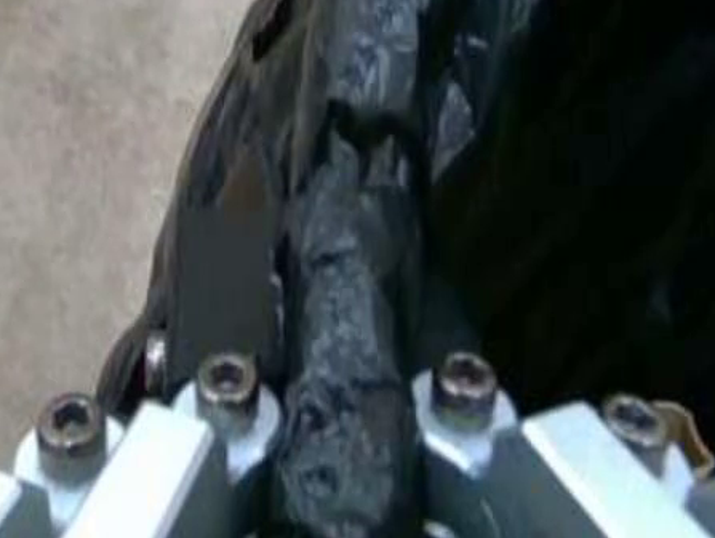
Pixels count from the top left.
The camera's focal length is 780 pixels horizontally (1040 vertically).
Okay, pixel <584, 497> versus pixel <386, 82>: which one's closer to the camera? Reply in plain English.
Pixel <584, 497>.
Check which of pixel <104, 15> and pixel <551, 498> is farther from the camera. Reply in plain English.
Pixel <104, 15> is further away.
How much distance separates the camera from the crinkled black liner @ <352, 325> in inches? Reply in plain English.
Close to 4.0 inches.
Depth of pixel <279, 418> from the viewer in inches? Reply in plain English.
About 3.8 inches from the camera.
